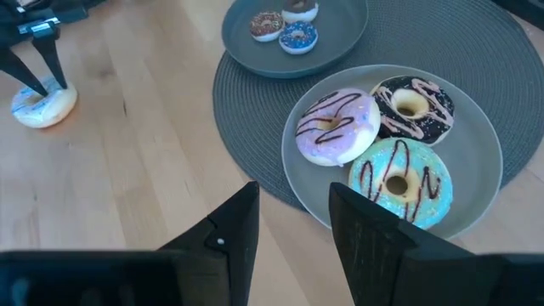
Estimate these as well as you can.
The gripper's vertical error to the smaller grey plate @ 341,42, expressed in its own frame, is 6 centimeters up.
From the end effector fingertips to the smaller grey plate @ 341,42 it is 30 centimeters.
